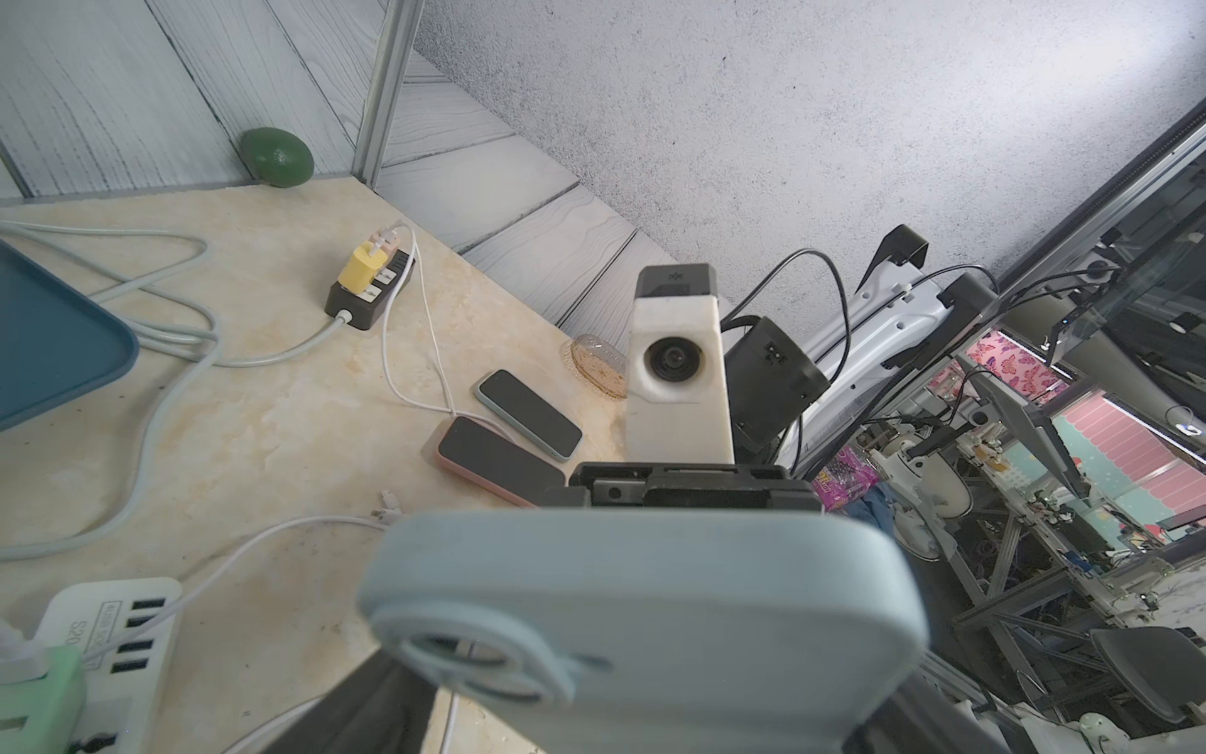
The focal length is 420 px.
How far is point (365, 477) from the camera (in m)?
0.32
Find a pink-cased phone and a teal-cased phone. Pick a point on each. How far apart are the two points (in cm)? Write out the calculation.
Pink-cased phone: at (497, 464), depth ≈ 36.7 cm
Teal-cased phone: at (531, 412), depth ≈ 42.3 cm
Gap in the image plane ≈ 4.4 cm
Depth gap = 42.3 - 36.7 = 5.6 cm
Distance = √(gap in the image plane² + depth gap²) = √(4.4² + 5.6²) = 7.1 cm
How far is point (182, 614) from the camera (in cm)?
24.7
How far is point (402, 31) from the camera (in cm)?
52.9
